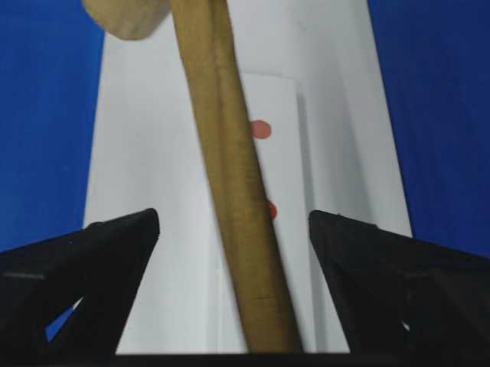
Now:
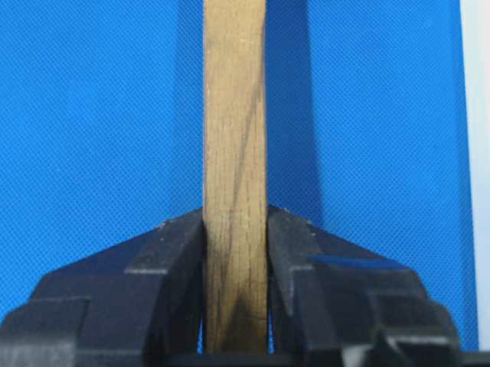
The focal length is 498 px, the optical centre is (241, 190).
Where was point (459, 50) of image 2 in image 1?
[85, 193]
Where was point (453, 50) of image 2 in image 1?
[81, 194]
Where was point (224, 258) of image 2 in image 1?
out of view
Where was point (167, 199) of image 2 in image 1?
out of view
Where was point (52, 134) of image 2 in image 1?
out of view
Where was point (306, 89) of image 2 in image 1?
out of view
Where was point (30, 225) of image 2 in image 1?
out of view
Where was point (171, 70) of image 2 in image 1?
out of view
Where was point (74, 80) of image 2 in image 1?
out of view
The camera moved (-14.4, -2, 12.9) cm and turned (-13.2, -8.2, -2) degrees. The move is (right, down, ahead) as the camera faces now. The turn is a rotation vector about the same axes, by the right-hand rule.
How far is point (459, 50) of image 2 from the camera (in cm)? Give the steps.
Same point in image 1: (85, 193)
Lens distortion: small
Corrected for the turn = (85, 193) rotated by (13.2, 8.2, 2) degrees = (160, 74)
Parallax in x = 160 - 459 = -299 px
Pixels from centre = 160 - 241 = -81 px
Depth = (focal length · move right - pixels from centre · move ahead) / parallax = (498 · (-14.4) - (-81) · 12.9) / (-299) = (-7171.2 - (-1044.9)) / (-299) = -6126.3 / (-299) = 20.5 cm
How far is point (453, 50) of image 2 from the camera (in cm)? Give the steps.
Same point in image 1: (81, 194)
Lens distortion: small
Corrected for the turn = (81, 194) rotated by (13.2, 8.2, 2) degrees = (156, 75)
Parallax in x = 156 - 453 = -297 px
Pixels from centre = 156 - 241 = -85 px
Depth = (focal length · move right - pixels from centre · move ahead) / parallax = (498 · (-14.4) - (-85) · 12.9) / (-297) = (-7171.2 - (-1096.5)) / (-297) = -6074.7 / (-297) = 20.5 cm
